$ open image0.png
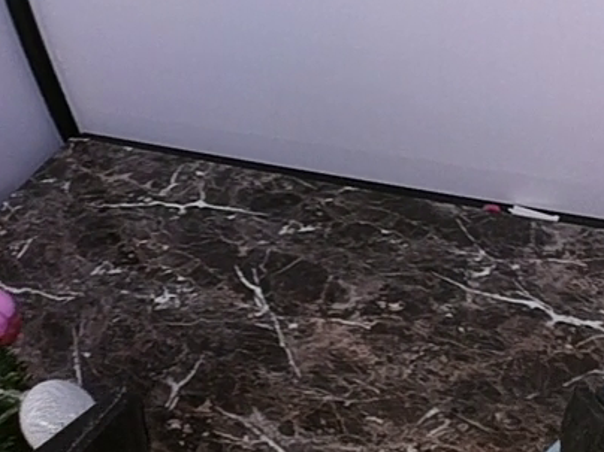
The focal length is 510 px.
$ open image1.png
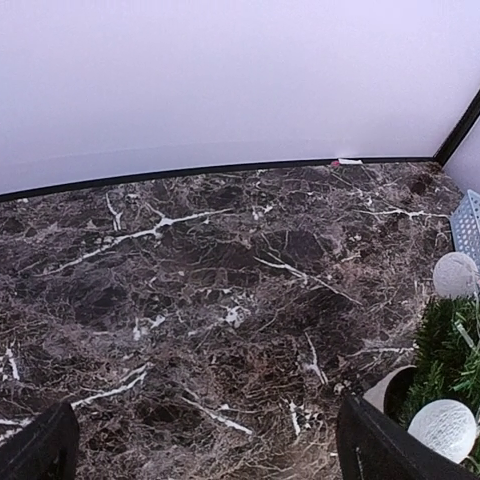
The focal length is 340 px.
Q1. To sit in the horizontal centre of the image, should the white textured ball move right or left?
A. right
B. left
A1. B. left

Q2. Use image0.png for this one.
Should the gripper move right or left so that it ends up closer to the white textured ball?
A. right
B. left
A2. B. left

